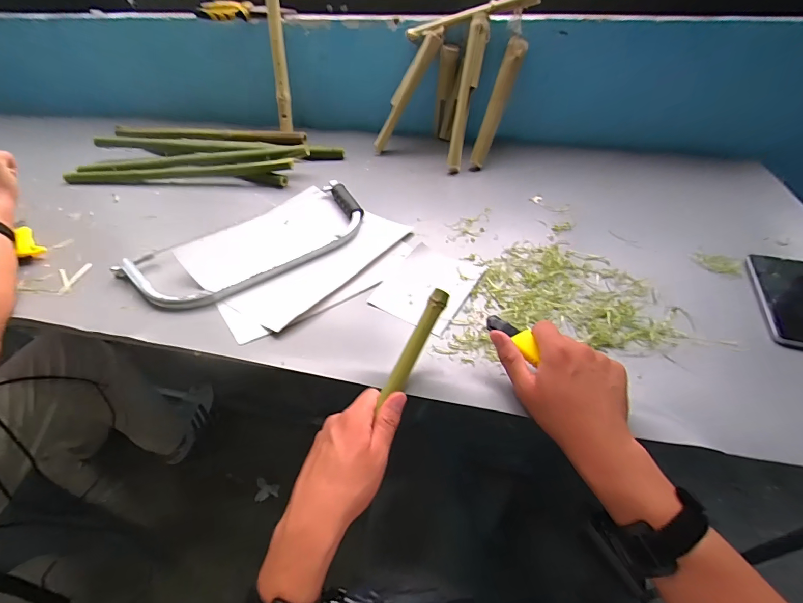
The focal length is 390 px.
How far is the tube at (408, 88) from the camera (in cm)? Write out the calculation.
Edge pixels: (440, 27), (375, 151)
Actual span: about 28.0 cm
Apparent span = sqrt((440 - 375)^2 + (151 - 27)^2) = 140 px
Depth = focal length * actual span / apparent span = 390 * 28.0 / 140 = 78.0 cm
